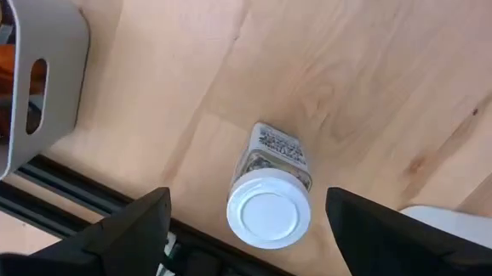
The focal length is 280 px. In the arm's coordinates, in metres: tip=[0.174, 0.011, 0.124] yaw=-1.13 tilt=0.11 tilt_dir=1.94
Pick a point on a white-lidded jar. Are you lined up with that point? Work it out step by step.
White-lidded jar: at (271, 205)
Spot straight below the gripper: (250, 155)
Offset right in the picture ≈ 0.012 m
Offset up in the picture ≈ -0.019 m
Picture right, in the arm's axes = (cos(yaw), sin(yaw)) = (cos(-1.13), sin(-1.13)) = (0.427, -0.904)
Picture up, in the arm's axes = (-sin(yaw), cos(yaw)) = (0.904, 0.427)
Move = offset right × picture right + offset up × picture up = 0.012 × (0.427, -0.904) + (-0.019) × (0.904, 0.427) = (-0.012, -0.019) m
New position = tip + move = (0.174, 0.011) + (-0.012, -0.019) = (0.162, -0.008) m
Length of the move = √((-0.012)² + (-0.019)²) = 0.022 m
Lined up (within 0.02 m)? 0.022 ≥ 0.02, so no
